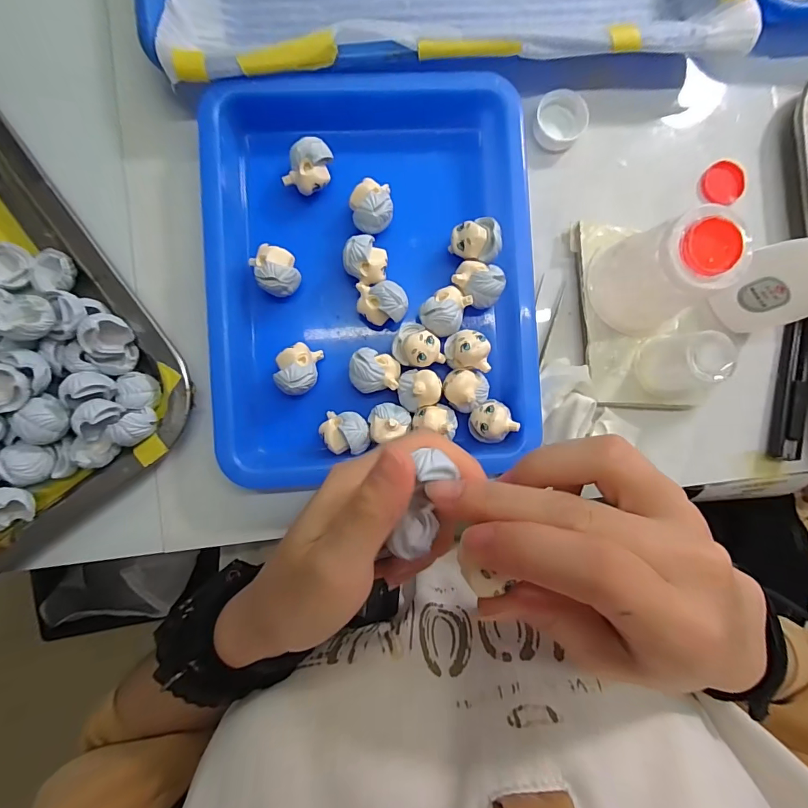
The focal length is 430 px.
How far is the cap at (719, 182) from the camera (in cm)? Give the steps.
Edge pixels: (698, 183), (746, 183)
Real size ≈ 3.0 cm
Apparent size = 746 - 698 = 48 px
Depth = focal length × real size / apparent size = 430 × 3.0 / 48 = 26.9 cm
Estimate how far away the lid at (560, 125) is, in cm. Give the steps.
Edge pixels: (560, 89), (560, 153)
Real size ≈ 3.8 cm
Apparent size = 153 - 89 = 64 px
Depth = focal length × real size / apparent size = 430 × 3.8 / 64 = 25.5 cm
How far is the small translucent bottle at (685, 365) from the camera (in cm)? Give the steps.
Edge pixels: (632, 371), (737, 359)
Real size ≈ 5.9 cm
Apparent size = √((737 - 632)² + (371 - 359)²) = 106 px
Depth = focal length × real size / apparent size = 430 × 5.9 / 106 = 23.9 cm
